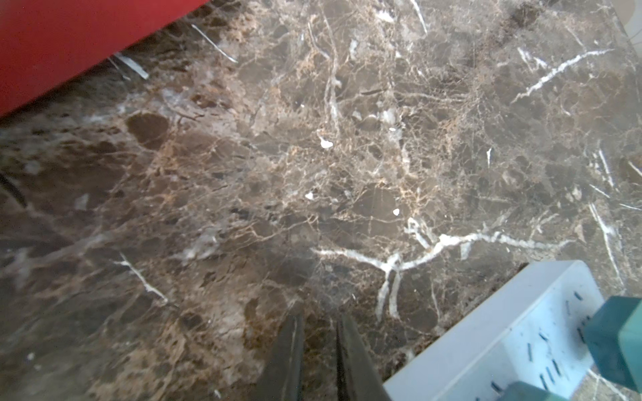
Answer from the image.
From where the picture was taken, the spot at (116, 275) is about 3 in away.
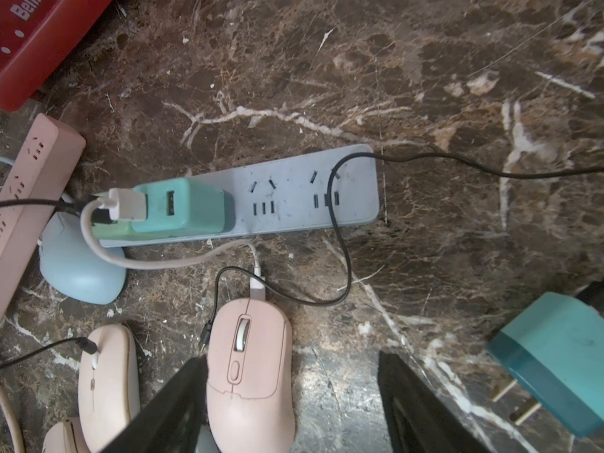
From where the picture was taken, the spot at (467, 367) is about 6 in away.
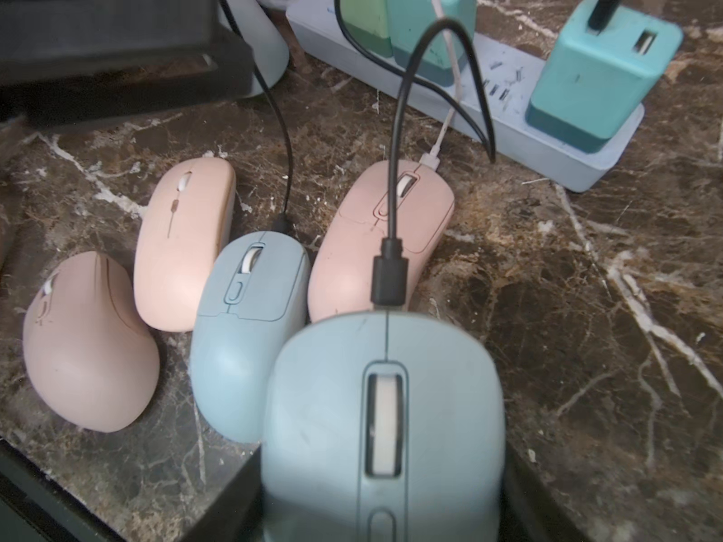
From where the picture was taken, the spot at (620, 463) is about 5 in away.
